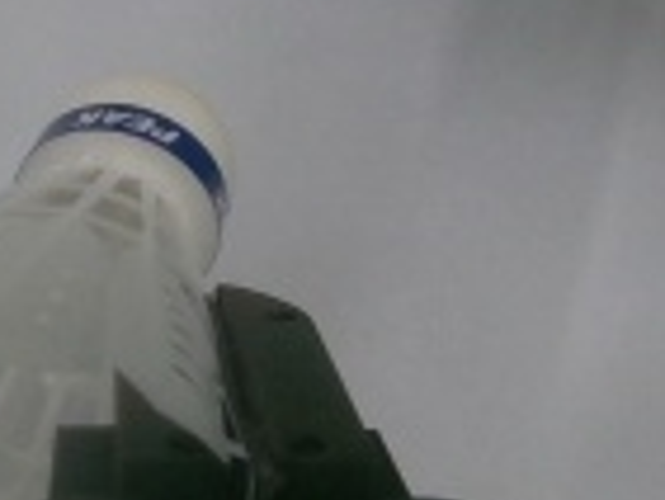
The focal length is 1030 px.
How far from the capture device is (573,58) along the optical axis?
0.864 ft

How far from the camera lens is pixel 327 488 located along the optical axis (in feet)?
0.263

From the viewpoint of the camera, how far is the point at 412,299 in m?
0.211

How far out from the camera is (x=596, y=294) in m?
0.240

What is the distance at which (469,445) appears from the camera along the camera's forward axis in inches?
8.10

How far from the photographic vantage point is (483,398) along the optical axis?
0.695 ft

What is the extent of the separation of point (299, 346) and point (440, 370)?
0.108m

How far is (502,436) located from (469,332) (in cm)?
2.1

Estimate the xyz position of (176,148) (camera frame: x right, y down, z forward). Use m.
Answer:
(-0.018, -0.011, 0.114)

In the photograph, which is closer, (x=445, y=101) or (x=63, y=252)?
(x=63, y=252)

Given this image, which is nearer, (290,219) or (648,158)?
(290,219)

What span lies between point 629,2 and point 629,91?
2.7cm

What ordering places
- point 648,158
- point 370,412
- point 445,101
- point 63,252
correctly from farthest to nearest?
point 648,158, point 445,101, point 370,412, point 63,252

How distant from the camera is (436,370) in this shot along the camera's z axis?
8.19 inches

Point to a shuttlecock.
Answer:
[49, 332]

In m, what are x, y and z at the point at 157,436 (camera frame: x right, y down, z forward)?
(-0.015, 0.016, 0.085)

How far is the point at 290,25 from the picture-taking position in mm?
219

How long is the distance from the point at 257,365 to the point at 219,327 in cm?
1.5
